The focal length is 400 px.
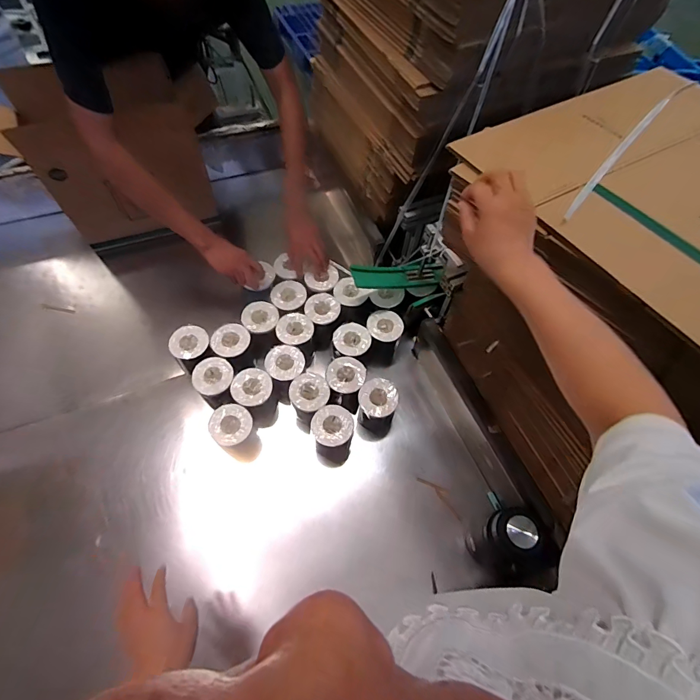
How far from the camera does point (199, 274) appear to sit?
124.5cm

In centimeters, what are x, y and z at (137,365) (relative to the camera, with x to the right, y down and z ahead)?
(-58.9, 4.2, 109.9)

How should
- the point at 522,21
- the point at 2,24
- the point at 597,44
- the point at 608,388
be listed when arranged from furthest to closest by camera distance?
the point at 2,24
the point at 597,44
the point at 522,21
the point at 608,388

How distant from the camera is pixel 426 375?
105.7 centimetres

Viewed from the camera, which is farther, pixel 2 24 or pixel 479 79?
pixel 2 24

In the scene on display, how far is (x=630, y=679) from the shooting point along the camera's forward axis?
0.184 meters

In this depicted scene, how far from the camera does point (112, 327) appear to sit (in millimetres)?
1102

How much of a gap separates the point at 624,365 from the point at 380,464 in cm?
66.9

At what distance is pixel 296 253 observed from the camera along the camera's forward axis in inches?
41.44

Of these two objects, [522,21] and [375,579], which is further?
[375,579]

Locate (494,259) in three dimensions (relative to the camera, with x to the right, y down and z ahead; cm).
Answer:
(17.1, -10.7, 47.0)

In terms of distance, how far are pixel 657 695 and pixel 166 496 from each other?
93.9 centimetres

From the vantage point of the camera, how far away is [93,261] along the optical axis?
1197 millimetres

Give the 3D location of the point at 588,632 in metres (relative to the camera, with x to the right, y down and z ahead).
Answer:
(0.128, 0.152, 0.214)

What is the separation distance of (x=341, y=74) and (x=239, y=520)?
1.109 meters

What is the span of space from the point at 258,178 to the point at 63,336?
0.833 m

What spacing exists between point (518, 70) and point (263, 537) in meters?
1.101

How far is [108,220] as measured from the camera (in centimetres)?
113.2

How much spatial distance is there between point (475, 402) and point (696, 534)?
68.3cm

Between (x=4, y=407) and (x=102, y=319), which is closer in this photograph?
(x=4, y=407)

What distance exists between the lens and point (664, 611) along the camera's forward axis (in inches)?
7.79

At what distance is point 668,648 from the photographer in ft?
0.605

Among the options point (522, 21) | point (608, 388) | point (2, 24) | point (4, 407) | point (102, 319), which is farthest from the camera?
point (2, 24)
